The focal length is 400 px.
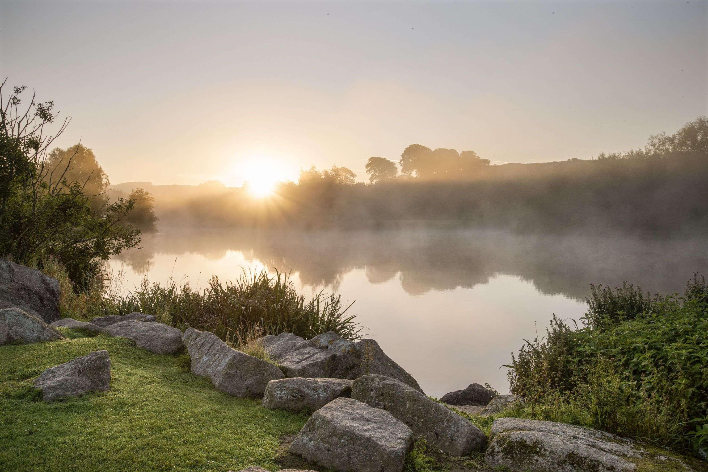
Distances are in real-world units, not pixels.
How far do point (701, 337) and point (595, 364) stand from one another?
1030mm

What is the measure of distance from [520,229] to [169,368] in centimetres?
4542

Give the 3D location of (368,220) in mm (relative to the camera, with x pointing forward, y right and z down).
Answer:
(52031, 1812, -2040)

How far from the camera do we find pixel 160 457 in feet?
9.34

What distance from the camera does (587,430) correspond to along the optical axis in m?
3.58

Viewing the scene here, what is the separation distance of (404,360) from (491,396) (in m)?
2.17

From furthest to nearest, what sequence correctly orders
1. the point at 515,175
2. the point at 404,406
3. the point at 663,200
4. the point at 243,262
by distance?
1. the point at 515,175
2. the point at 663,200
3. the point at 243,262
4. the point at 404,406

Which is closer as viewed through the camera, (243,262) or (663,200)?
(243,262)

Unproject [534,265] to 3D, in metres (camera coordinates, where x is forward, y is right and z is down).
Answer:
(23.33, 10.44, 1.73)

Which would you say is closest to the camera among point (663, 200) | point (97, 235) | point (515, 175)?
point (97, 235)

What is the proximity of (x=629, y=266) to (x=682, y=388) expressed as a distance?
22.6 metres

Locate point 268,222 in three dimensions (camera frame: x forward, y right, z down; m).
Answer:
(52.25, -11.12, -1.77)

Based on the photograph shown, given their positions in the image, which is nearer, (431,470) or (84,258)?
(431,470)

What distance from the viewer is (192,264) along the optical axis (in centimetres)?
2028

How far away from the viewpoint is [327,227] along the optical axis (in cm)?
5025

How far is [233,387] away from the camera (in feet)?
14.6

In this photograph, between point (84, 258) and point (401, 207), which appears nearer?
point (84, 258)

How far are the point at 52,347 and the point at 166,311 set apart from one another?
329cm

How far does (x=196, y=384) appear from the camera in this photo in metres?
4.57

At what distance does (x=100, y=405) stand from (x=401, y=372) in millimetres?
4038

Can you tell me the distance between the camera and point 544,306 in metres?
13.6

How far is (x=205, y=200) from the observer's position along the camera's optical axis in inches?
2159

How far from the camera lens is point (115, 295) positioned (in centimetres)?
939
